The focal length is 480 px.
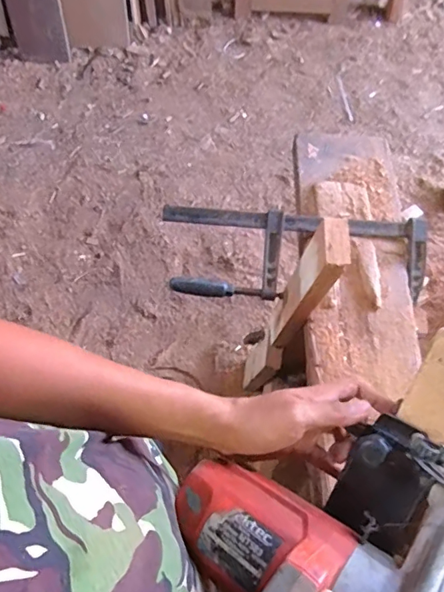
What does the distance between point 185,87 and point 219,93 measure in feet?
0.44

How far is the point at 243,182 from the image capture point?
172.4 cm

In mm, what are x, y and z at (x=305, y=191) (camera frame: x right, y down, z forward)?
(165, -209, 946)

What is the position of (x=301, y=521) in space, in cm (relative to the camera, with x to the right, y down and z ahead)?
(6.3, 17.7, 37.3)

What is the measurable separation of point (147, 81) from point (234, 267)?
33.89 inches

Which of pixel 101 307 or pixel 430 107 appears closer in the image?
pixel 101 307

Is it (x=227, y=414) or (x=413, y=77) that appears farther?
(x=413, y=77)

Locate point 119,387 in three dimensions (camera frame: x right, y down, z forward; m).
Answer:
(-0.089, 0.079, 0.412)

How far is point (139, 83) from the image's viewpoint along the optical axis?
1.87 metres

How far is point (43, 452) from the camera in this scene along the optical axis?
30.0cm

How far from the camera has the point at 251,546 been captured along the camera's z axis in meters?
0.37

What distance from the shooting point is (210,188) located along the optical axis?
1705 millimetres

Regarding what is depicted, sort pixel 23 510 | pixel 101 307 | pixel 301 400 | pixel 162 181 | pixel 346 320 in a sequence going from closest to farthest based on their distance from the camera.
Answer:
pixel 23 510 → pixel 301 400 → pixel 346 320 → pixel 101 307 → pixel 162 181

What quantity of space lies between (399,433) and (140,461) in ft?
0.74

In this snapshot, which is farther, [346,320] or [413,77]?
[413,77]

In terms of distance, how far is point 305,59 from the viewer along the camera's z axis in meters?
1.95

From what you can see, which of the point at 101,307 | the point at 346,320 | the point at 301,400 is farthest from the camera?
the point at 101,307

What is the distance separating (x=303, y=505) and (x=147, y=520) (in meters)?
0.13

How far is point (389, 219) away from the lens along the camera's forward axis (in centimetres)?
91.1

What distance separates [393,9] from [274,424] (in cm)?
218.3

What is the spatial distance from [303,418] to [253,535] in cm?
10.0

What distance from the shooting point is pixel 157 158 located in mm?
1739

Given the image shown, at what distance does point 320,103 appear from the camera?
1.89 meters
